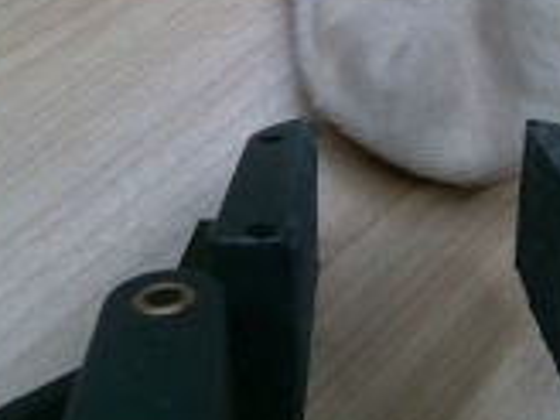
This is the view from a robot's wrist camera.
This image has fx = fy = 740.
Relative to the camera, the point at 421,134 sits at a depth of 0.10 m.
The range from the camera to the point at 288,312 is 0.08 m.
The camera is separated from the point at 70,244 by 0.12 m.
